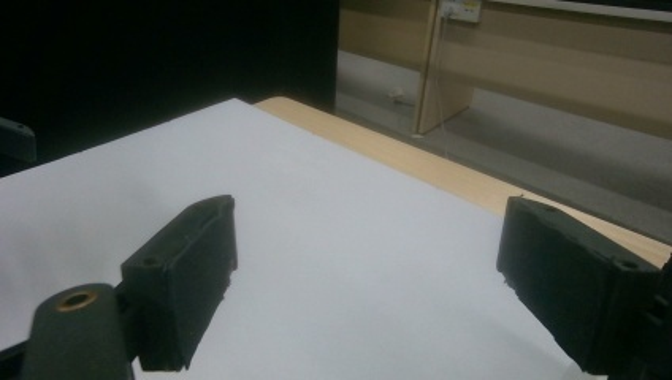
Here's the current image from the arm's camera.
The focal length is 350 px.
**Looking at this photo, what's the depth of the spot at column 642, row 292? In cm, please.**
6.4cm.

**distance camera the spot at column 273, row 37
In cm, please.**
149.9cm.

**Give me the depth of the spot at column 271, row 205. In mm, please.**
376mm.

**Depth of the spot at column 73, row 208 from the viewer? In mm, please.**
369mm.

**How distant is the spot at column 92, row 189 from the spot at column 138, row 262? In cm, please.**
41.1cm.

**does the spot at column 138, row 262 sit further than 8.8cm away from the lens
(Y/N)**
N.

